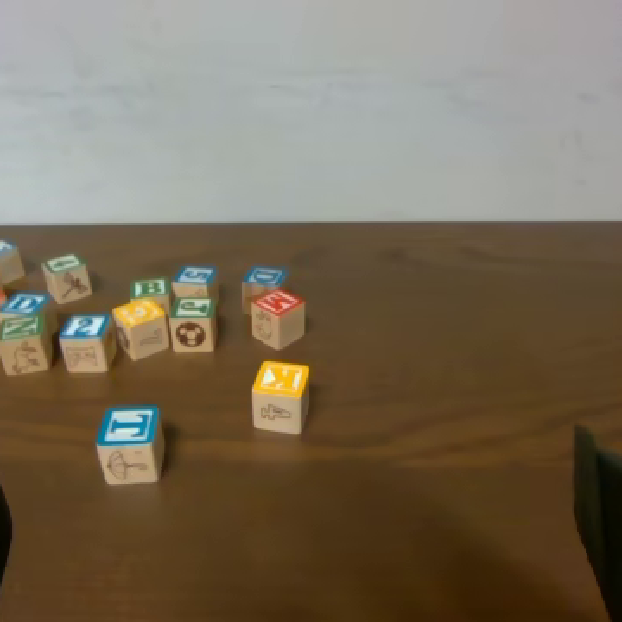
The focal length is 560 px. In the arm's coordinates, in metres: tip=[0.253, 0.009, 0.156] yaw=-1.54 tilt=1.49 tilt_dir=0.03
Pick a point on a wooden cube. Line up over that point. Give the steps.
Wooden cube: at (130, 434)
Spot straight below the gripper: below the image
Error right in the image ≈ -0.081 m
Error up in the image ≈ 0.163 m
Image right, in the arm's axes = (cos(yaw), sin(yaw)) = (cos(-1.54), sin(-1.54)) = (0.031, -1.000)
Image up, in the arm's axes = (-sin(yaw), cos(yaw)) = (1.000, 0.031)
Move = error right * image right + error up * image up = -0.081 * (0.031, -1.000) + 0.163 * (1.000, 0.031) = (0.160, 0.086) m
New position = tip + move = (0.253, 0.009) + (0.160, 0.086) = (0.413, 0.095) m
Length of the move = sqrt(0.160^2 + 0.086^2) = 0.182 m
Lined up before the move (within 0.02 m)? 0.182 >= 0.02, so no
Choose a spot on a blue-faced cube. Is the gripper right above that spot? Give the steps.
Blue-faced cube: at (87, 342)
Spot straight below the gripper: below the image
Error right in the image ≈ -0.131 m
Error up in the image ≈ 0.253 m
Image right, in the arm's axes = (cos(yaw), sin(yaw)) = (cos(-1.54), sin(-1.54)) = (0.031, -1.000)
Image up, in the arm's axes = (-sin(yaw), cos(yaw)) = (1.000, 0.031)
Move = error right * image right + error up * image up = -0.131 * (0.031, -1.000) + 0.253 * (1.000, 0.031) = (0.249, 0.139) m
New position = tip + move = (0.253, 0.009) + (0.249, 0.139) = (0.502, 0.148) m
Length of the move = sqrt(0.249^2 + 0.139^2) = 0.285 m
Lined up (within 0.02 m)? 0.285 >= 0.02, so no
